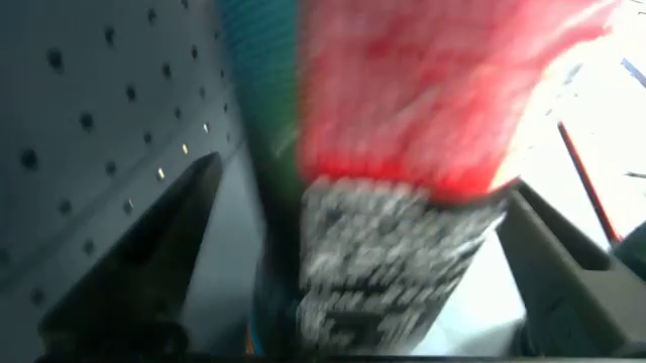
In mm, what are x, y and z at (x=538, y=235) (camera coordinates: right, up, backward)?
(60, -14, -90)

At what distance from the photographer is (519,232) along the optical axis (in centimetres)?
9.9

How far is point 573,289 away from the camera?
7.7 cm

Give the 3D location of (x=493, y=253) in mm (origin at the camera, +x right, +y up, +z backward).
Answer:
(119, -48, -230)

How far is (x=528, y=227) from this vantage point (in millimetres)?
95

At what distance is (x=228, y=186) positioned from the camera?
0.240 meters

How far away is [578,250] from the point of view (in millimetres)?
83

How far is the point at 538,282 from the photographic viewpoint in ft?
0.297

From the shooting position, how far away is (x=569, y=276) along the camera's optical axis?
7.9 cm

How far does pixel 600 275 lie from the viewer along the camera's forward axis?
0.077m

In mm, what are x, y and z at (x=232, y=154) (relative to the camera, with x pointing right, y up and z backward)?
(-69, 24, -255)

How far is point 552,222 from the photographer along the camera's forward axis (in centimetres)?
9.1
